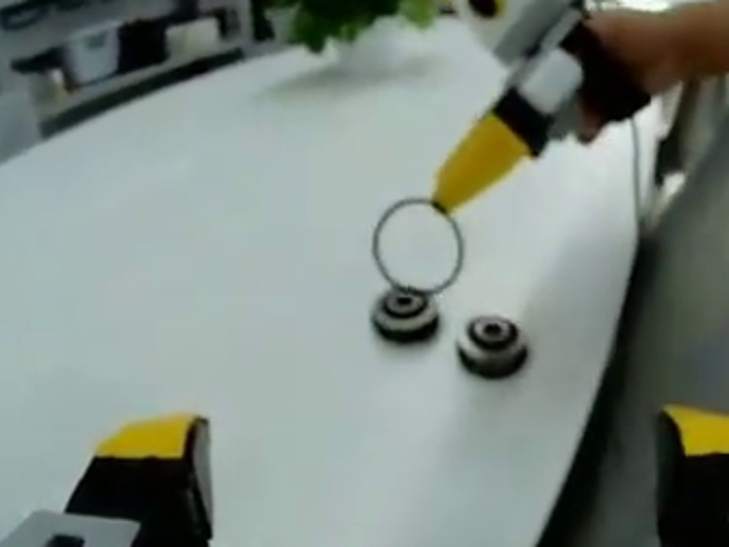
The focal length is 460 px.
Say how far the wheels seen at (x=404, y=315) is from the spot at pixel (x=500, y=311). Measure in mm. 69 millimeters
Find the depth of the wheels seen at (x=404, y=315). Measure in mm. 289 millimeters
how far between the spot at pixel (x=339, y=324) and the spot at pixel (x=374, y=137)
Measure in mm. 362 millimeters
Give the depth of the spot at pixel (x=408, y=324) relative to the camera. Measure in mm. 284 millimeters
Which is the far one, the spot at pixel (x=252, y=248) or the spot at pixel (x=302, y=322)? the spot at pixel (x=252, y=248)
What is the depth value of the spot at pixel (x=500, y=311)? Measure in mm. 307 millimeters
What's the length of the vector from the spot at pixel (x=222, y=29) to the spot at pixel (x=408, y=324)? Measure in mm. 3120 millimeters
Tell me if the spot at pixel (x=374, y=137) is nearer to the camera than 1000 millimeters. yes
